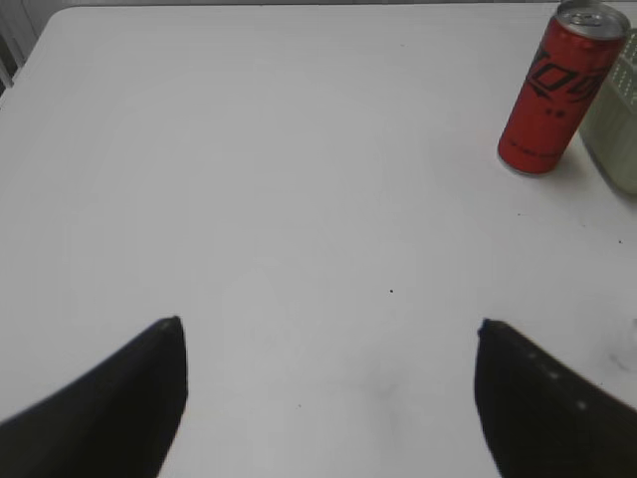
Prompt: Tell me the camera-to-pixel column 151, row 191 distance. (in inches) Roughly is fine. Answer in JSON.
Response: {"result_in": 18}

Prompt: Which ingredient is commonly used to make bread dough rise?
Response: Yeast

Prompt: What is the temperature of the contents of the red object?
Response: The photo cannot show that.

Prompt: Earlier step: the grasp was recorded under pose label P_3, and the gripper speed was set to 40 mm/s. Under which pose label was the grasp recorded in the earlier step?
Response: Pose label P_3

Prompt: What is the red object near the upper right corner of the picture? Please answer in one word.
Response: Can

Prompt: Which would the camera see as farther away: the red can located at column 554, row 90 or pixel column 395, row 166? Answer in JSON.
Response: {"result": "pixel column 395, row 166"}

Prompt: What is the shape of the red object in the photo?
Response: The red object is cylindrical.

